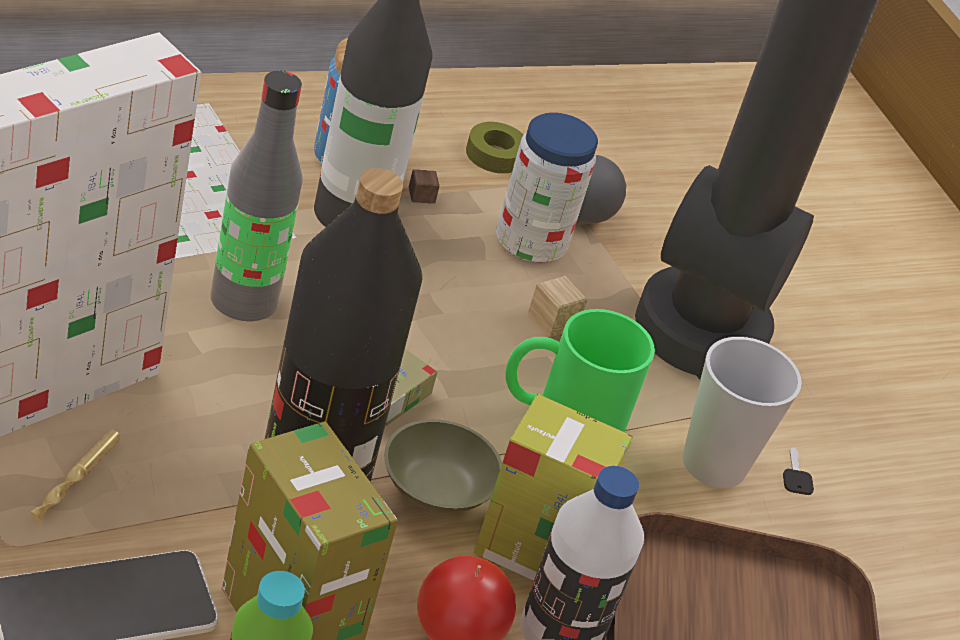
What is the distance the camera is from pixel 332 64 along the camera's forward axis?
175.4cm

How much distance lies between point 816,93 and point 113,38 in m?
0.749

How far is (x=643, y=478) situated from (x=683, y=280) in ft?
0.664

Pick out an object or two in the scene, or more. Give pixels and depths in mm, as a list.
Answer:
- jar (547,187): 1699 mm

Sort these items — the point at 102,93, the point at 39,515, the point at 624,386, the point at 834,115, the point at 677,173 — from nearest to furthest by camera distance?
the point at 102,93 < the point at 39,515 < the point at 624,386 < the point at 677,173 < the point at 834,115

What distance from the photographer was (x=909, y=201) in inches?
77.95

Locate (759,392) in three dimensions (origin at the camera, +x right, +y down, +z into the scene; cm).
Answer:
(23.7, 6.1, 159.1)

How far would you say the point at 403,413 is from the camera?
157.2cm

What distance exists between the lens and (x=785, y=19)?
1488mm

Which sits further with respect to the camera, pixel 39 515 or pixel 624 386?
pixel 624 386

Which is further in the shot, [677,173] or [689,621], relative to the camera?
[677,173]

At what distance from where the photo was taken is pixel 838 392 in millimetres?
1720

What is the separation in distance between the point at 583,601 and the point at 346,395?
0.749 ft

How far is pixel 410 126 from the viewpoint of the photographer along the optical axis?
1.668 metres

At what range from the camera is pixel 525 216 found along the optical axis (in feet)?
5.664

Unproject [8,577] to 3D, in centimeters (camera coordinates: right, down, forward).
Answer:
(-33.9, 18.5, 135.1)

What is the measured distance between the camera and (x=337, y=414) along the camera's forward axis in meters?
1.372

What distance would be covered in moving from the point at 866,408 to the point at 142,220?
69.4cm
